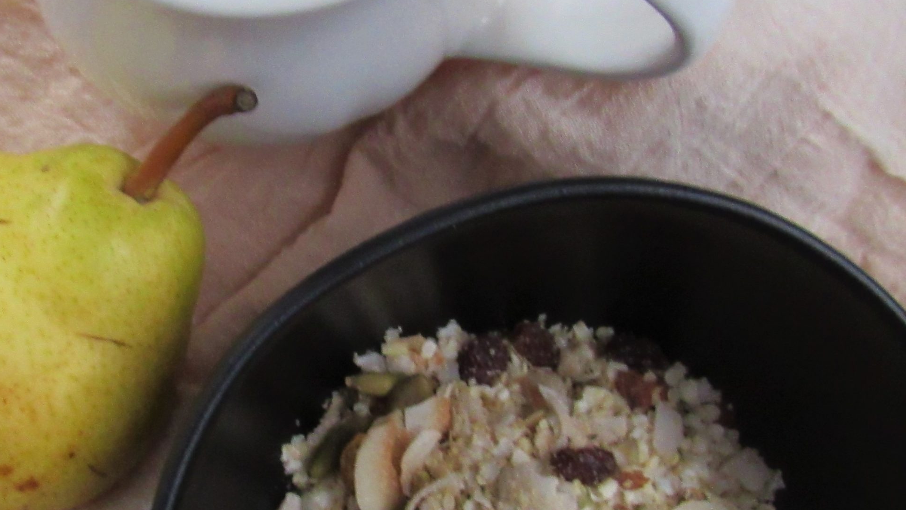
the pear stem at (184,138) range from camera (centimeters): 26.5
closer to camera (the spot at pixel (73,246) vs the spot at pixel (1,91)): spot at pixel (73,246)
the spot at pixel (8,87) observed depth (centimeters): 32.5
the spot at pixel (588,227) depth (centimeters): 28.6
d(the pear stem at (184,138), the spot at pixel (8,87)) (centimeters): 7.3
